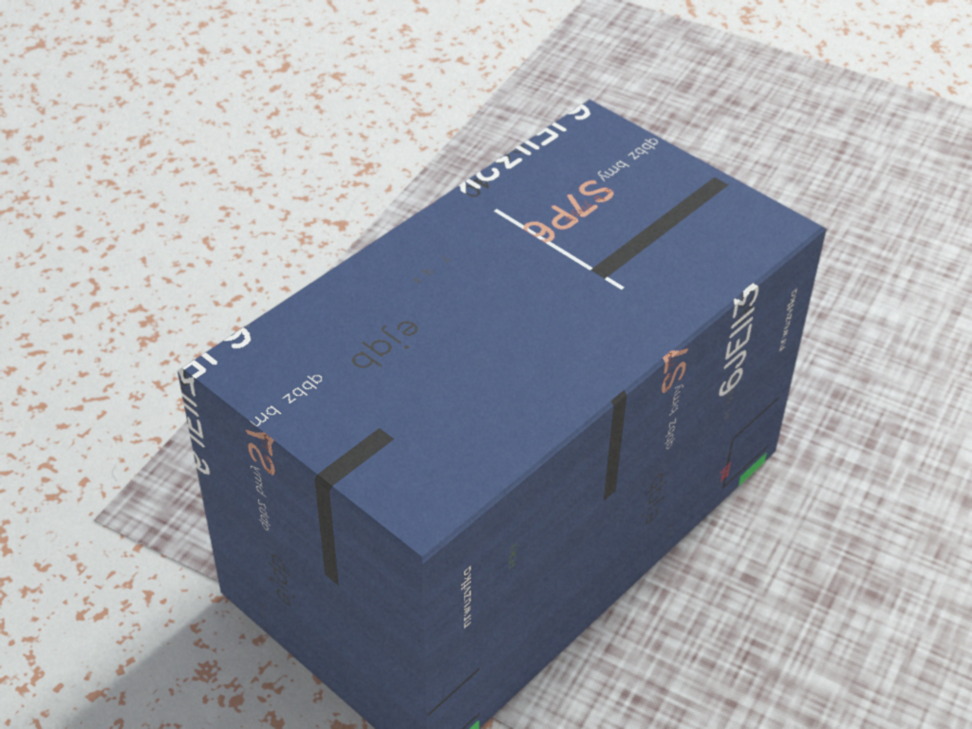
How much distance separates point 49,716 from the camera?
31.9cm

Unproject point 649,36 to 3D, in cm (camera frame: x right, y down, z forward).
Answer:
(5.4, -10.8, 49.7)

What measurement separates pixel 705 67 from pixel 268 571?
0.25 meters

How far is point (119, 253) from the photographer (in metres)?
0.42

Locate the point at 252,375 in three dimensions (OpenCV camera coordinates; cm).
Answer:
(-4.4, 0.2, 28.6)

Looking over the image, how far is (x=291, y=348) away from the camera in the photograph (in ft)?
0.96

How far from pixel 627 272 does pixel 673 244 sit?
0.044ft

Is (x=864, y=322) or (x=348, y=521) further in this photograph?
(x=864, y=322)

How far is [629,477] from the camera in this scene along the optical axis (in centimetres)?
30.8

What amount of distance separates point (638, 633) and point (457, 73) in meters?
0.22

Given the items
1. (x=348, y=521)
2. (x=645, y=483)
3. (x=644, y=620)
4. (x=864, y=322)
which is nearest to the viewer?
(x=348, y=521)

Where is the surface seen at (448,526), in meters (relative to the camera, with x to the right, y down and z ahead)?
(-0.007, 0.028, 0.262)

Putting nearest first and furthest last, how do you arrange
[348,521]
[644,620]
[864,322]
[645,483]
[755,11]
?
[348,521] → [645,483] → [644,620] → [864,322] → [755,11]

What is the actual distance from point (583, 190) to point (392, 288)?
0.05 metres

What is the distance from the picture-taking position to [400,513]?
0.865 ft

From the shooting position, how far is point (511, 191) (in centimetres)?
32.5

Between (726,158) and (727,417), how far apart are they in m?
0.14

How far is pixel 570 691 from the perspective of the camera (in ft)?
1.06

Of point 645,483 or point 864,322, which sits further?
point 864,322

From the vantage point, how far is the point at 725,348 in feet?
1.02

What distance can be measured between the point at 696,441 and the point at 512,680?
2.53 inches

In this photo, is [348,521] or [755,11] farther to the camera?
[755,11]

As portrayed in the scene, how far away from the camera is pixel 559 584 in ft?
1.01
